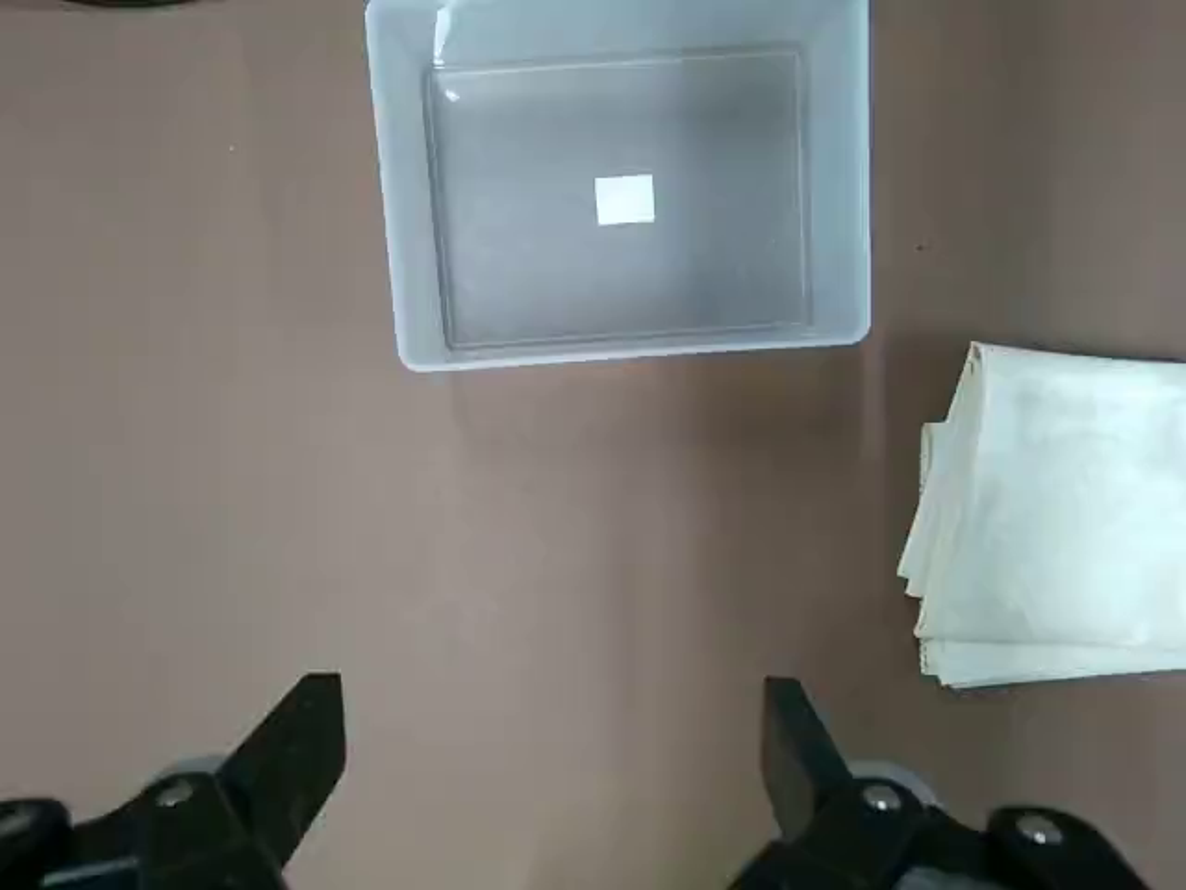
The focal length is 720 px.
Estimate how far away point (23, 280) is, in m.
0.578
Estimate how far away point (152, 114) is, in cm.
55.9
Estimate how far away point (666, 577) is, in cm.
61.6
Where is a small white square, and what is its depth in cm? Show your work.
Position in the image: (623, 195)
Endpoints: (597, 202), (653, 197)
Span in pixels = √((653 − 597)² + (202 − 197)²) = 56 px
True span ≈ 4.4 cm
Depth = focal length × true span ÷ span in pixels = 720 × 4.4 ÷ 56 = 56.6 cm
